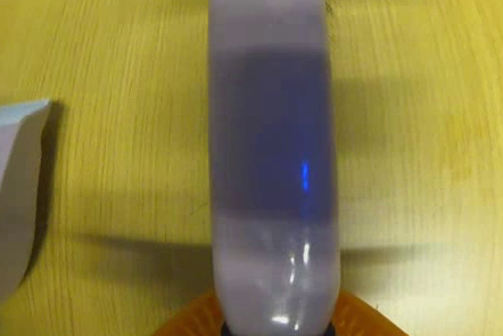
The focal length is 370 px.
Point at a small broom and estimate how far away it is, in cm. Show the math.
Position in the image: (269, 146)
Edge pixels: (211, 239), (336, 236)
Apparent size = sqrt((336 - 211)^2 + (239 - 236)^2) = 125 px
True size: about 3.8 cm
Depth = focal length * true size / apparent size = 370 * 3.8 / 125 = 11.2 cm
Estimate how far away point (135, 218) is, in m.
0.182
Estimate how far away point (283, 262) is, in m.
0.097
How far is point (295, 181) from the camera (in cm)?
10.2
